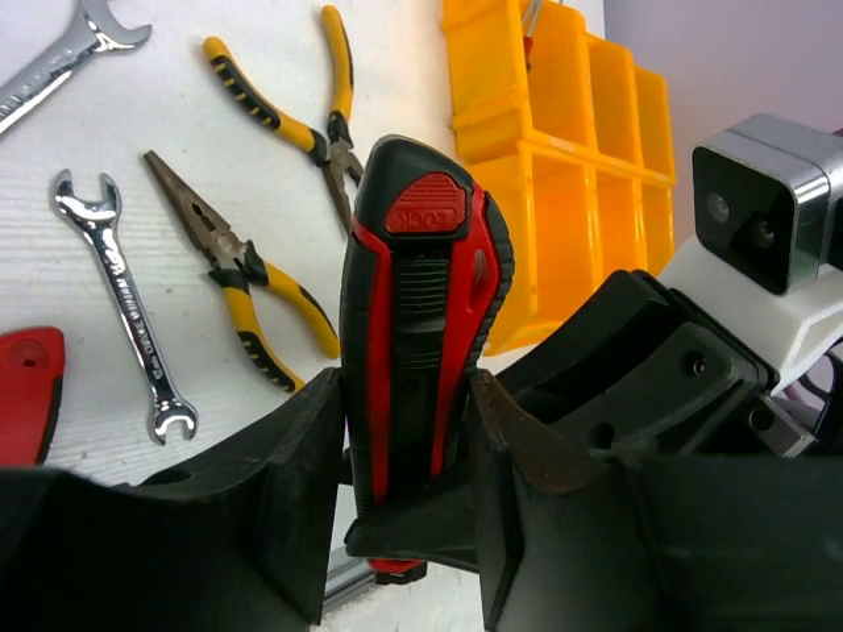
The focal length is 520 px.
(1) If the wrench at (95, 217) and the red-black utility knife at (428, 269) swapped places, would the wrench at (95, 217) look bigger to the camera afterward?
Solution: yes
(2) If an editor dragged the two together until they overlapped, respecting occlusion by depth, which of the wrench at (95, 217) or the red-black utility knife at (428, 269) would get covered?
Solution: the wrench
(3) Moving leftward in the image from the red-black utility knife at (428, 269), is the gripper heading toward or away from the wrench at (95, 217)?
Solution: toward
(4) Where would you grab the wrench at (95, 217), its left or right side, to pull it out toward the nearest side edge of the image?
Solution: left
